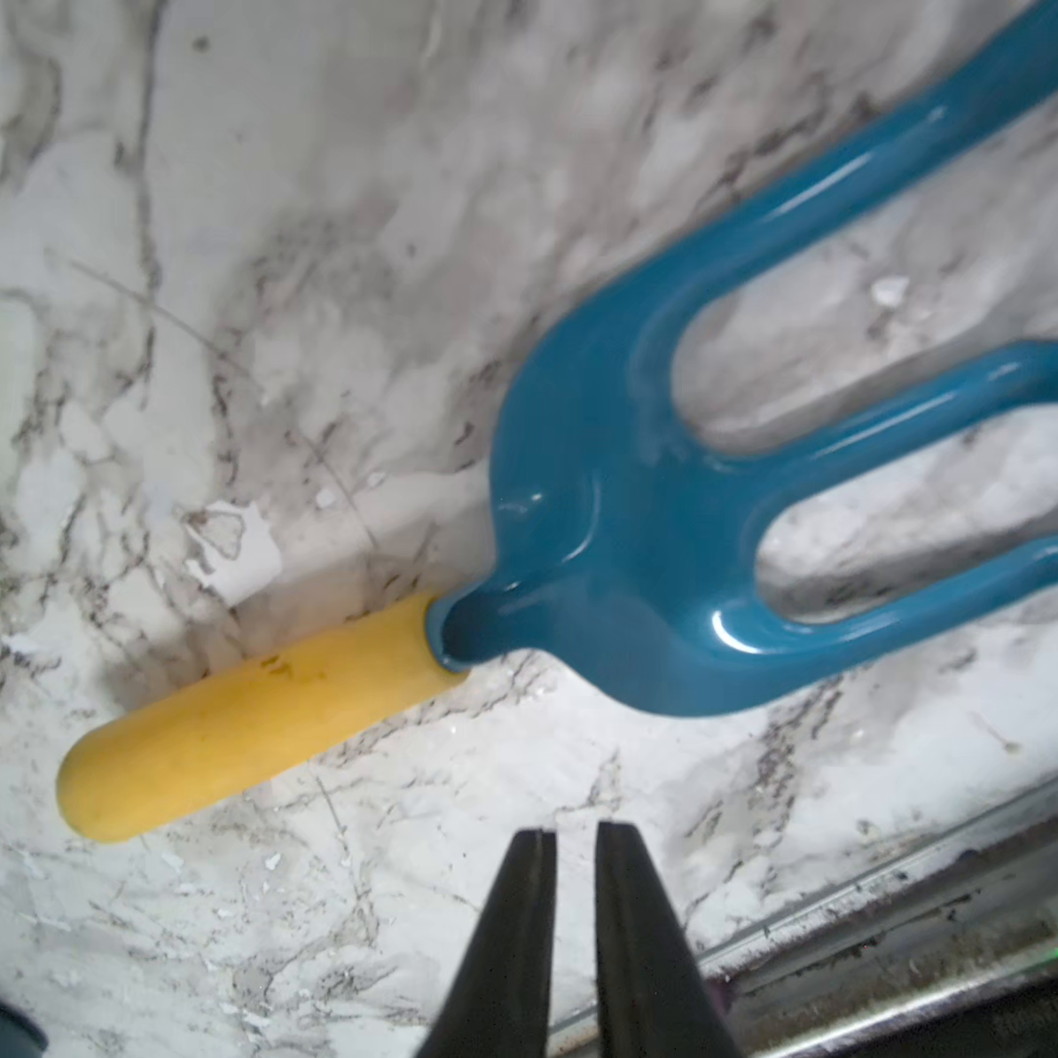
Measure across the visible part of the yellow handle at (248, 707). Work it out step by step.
Real span ~ 2.1 cm
Edges: (231, 670), (278, 773)
Apparent span = sqrt((278 - 231)**2 + (773 - 670)**2) = 113 px
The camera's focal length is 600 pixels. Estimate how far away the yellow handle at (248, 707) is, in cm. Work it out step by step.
Distance = focal length * real span / apparent span = 600 * 2.1 / 113 = 11.2 cm
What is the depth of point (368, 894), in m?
0.174
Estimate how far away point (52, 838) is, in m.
0.184
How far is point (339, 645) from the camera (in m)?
0.111
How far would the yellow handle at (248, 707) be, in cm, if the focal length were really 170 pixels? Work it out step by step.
Distance = focal length * real span / apparent span = 170 * 2.1 / 113 = 3.2 cm
